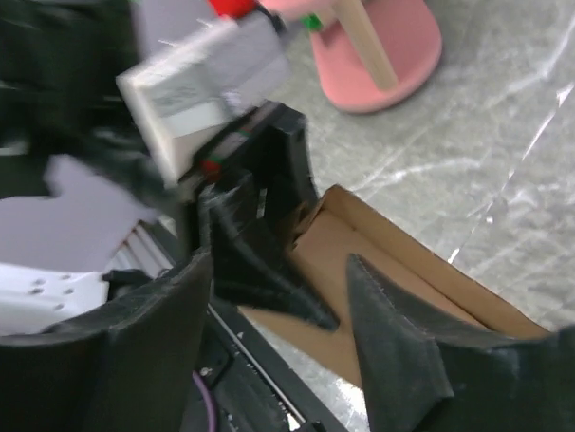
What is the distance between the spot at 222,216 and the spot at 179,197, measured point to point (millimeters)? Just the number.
23
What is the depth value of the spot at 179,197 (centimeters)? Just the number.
17.3
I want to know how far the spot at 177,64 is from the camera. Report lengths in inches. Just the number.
4.8
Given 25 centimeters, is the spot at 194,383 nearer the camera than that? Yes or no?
No
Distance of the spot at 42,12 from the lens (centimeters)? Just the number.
15.9
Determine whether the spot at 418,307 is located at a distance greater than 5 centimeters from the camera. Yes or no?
Yes
